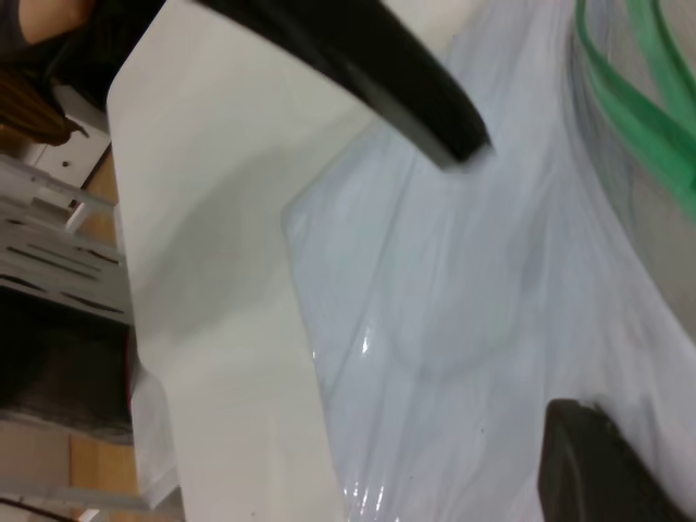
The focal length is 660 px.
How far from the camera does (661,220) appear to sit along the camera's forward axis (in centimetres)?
18.3

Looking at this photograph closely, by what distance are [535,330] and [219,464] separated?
8.95 inches

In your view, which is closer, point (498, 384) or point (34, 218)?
point (498, 384)

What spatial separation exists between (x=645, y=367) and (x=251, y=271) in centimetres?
26.7

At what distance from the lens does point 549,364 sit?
0.644 feet

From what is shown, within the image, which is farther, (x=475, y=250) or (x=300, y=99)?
(x=300, y=99)

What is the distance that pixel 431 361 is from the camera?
0.23m

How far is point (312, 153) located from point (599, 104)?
0.21m

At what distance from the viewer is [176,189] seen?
1.713 ft

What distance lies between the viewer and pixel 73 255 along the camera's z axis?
3.507 feet

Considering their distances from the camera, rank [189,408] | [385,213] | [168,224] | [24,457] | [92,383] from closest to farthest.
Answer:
[385,213] < [189,408] < [168,224] < [92,383] < [24,457]

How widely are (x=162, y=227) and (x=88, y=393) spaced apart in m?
0.62

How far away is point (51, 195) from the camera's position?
131.8 cm

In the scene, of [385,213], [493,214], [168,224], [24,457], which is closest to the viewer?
[493,214]

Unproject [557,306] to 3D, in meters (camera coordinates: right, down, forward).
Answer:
(0.064, 0.012, 0.199)

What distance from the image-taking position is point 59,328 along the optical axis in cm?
100.5

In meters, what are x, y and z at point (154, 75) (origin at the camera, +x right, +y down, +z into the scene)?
(-0.178, -0.182, 0.633)

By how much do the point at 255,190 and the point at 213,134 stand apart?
97 mm

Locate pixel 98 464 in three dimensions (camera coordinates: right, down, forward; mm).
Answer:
(-622, 506, 1702)

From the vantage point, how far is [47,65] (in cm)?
148.9

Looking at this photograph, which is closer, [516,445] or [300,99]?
[516,445]

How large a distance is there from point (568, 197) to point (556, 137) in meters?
0.02

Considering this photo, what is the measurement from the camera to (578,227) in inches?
7.92
